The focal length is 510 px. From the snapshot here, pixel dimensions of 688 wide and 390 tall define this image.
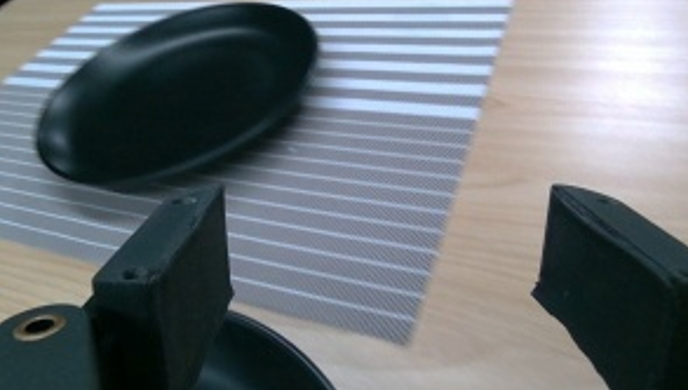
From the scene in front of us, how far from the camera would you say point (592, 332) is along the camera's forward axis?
85 mm

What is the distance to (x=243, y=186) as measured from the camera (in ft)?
1.027

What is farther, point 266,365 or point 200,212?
point 266,365

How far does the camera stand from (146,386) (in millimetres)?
72

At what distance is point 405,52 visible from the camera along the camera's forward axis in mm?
374

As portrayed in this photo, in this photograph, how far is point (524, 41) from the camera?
0.351 m

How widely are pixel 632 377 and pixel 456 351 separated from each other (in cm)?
14.6

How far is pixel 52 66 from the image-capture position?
0.484 metres

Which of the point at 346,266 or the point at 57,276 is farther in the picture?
the point at 57,276

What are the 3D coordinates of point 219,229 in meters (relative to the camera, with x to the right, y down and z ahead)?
(-0.024, 0.006, 0.096)

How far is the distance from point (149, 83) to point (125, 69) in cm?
2.8

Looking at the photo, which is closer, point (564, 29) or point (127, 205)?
point (127, 205)

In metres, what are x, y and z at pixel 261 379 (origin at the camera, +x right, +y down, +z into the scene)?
(-0.032, 0.071, 0.197)

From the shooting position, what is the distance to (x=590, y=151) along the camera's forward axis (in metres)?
0.274

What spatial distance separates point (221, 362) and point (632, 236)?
0.171 meters

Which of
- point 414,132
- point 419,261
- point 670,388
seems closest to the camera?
point 670,388

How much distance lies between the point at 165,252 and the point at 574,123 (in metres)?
0.270

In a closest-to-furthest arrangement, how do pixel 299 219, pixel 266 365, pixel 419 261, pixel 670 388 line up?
pixel 670 388 < pixel 266 365 < pixel 419 261 < pixel 299 219

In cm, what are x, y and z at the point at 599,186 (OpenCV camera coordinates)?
(12.9, -0.4, 25.7)

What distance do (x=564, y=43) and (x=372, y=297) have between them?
22.4 cm

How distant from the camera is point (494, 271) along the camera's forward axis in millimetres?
238

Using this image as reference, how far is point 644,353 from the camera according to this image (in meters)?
0.072
